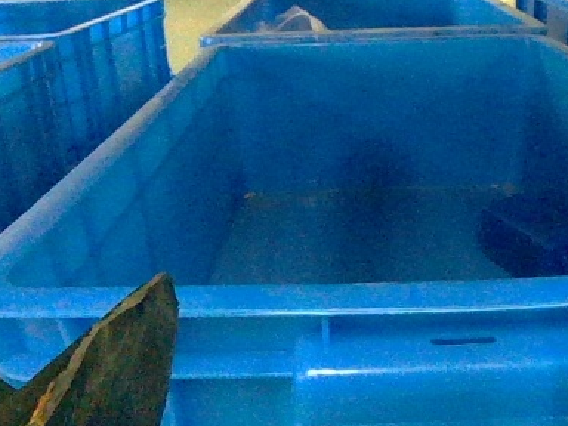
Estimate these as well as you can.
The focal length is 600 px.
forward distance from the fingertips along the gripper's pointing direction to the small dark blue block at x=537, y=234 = 26.9 cm
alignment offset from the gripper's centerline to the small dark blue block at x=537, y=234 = 11.7 cm to the right / 19.2 cm down
